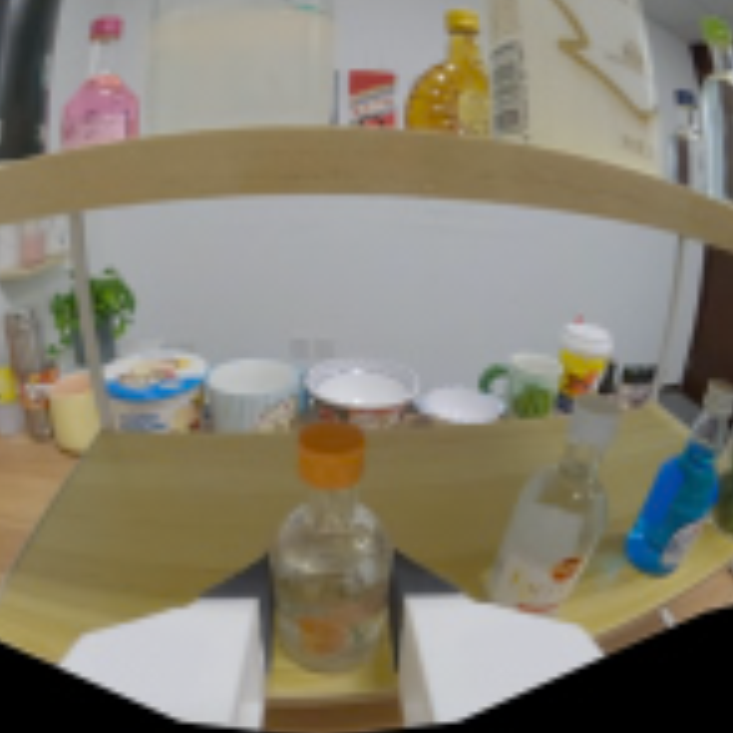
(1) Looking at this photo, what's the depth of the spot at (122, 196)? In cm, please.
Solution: 5.8 centimetres.
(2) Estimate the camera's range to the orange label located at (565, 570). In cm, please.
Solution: 13.6 centimetres.
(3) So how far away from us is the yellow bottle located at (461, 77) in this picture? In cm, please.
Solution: 17.3 centimetres.
